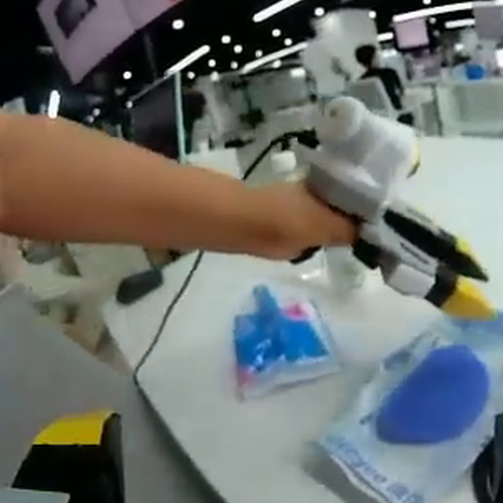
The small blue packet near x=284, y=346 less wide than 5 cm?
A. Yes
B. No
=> B
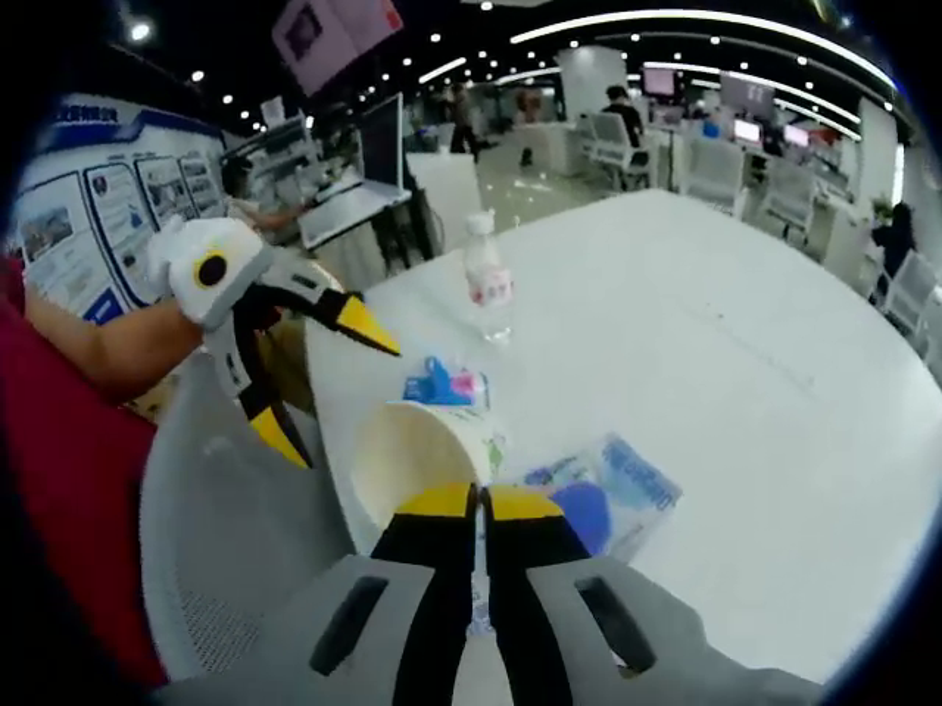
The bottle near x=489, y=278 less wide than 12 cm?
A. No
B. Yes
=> B
